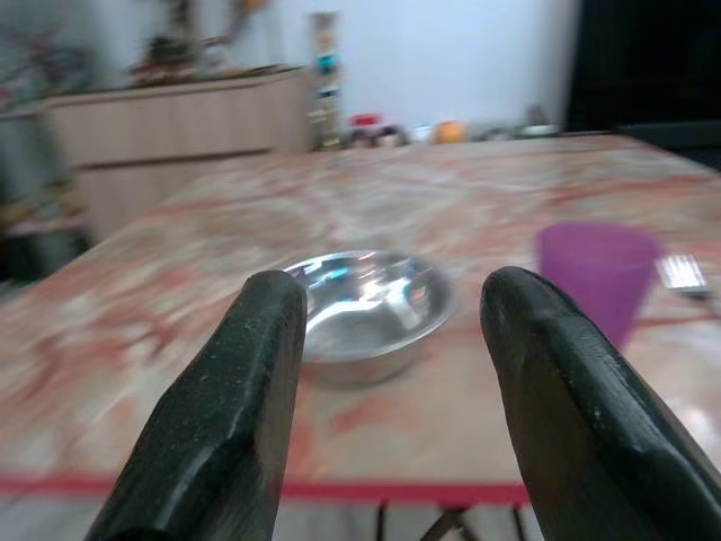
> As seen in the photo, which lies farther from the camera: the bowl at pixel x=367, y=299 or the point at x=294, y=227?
The more distant is the point at x=294, y=227.
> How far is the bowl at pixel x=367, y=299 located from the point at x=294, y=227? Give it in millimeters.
Around 271 millimetres, point to point.
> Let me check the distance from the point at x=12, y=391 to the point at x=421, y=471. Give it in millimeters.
300 millimetres or so.
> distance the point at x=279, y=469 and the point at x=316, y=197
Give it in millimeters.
Best guess: 678 millimetres.
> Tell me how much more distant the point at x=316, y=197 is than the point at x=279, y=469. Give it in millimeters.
658 millimetres behind.
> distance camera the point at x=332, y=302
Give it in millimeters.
The point at x=332, y=302 sits about 363 millimetres away.
